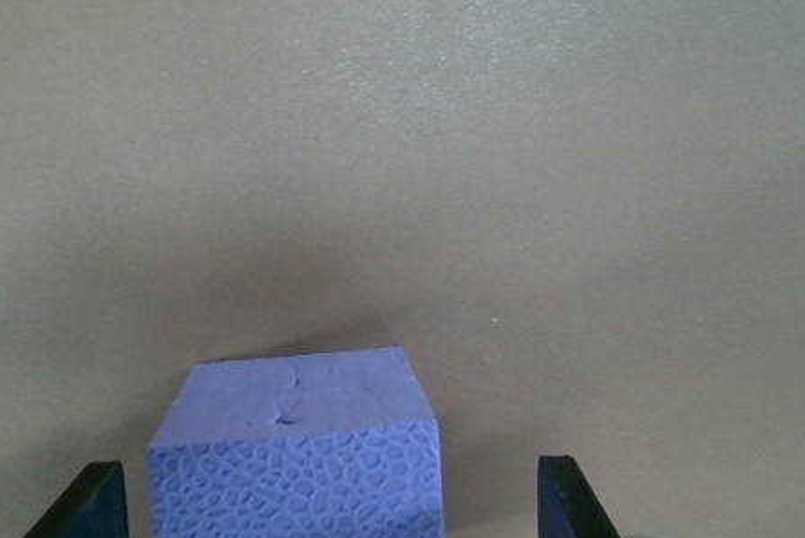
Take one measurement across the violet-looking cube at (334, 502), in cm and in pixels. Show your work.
Physical span ≈ 5.9 cm
Endpoints: (153, 513), (440, 496)
Apparent span = √((440 − 153)² + (513 − 496)²) = 288 px
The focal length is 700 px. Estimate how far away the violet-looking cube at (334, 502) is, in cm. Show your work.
Depth = focal length × physical span / apparent span = 700 × 5.9 / 288 = 14.3 cm
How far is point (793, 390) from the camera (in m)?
0.213
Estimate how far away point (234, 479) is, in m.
0.143
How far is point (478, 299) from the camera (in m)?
0.202
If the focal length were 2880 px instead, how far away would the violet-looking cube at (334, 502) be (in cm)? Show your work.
Depth = focal length × physical span / apparent span = 2880 × 5.9 / 288 = 59.0 cm
